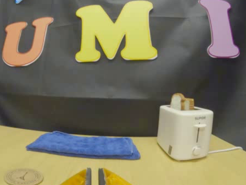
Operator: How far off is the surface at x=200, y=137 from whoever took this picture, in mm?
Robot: Looks like 449 millimetres.
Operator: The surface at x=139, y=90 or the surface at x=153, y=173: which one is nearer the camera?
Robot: The surface at x=153, y=173, I think.
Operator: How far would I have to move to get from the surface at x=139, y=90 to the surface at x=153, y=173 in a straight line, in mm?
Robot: roughly 389 millimetres
